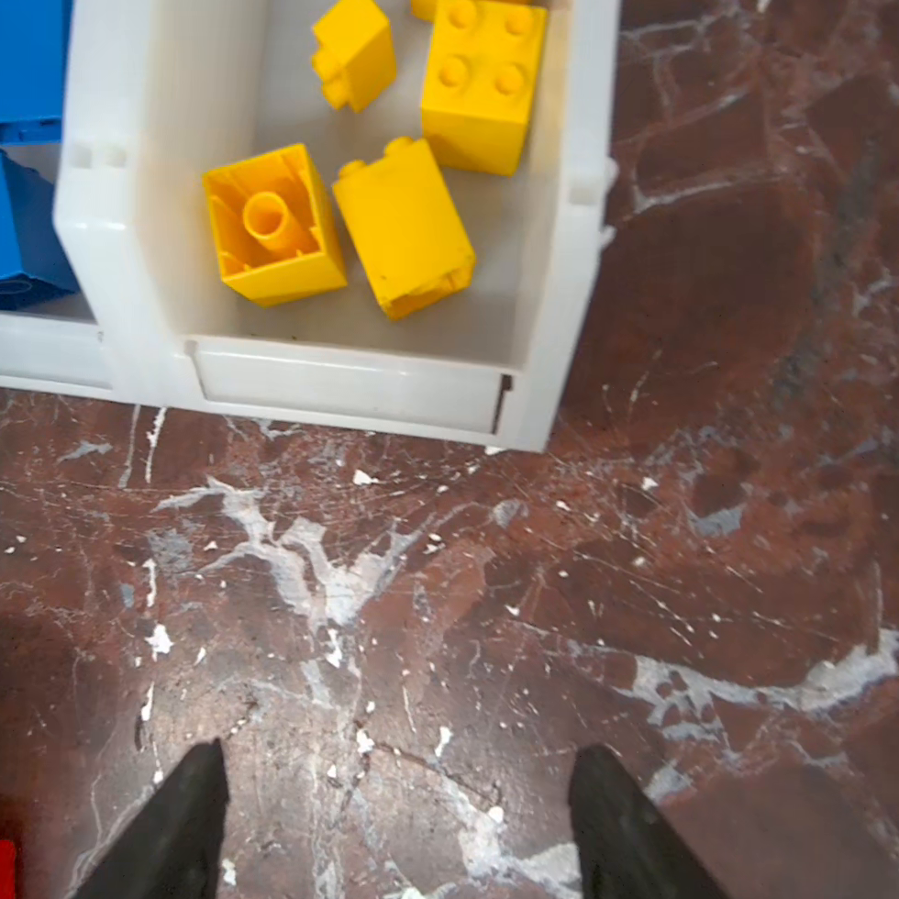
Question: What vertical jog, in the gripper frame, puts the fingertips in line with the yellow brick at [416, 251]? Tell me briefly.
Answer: Move the gripper 4.6cm up.

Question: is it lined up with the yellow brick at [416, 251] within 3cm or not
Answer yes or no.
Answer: no

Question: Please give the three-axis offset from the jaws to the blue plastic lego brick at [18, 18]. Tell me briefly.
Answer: Looks like 11.6cm to the left, 10.5cm up and 15.4cm forward.

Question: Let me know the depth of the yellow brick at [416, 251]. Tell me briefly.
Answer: 18.7cm or so.

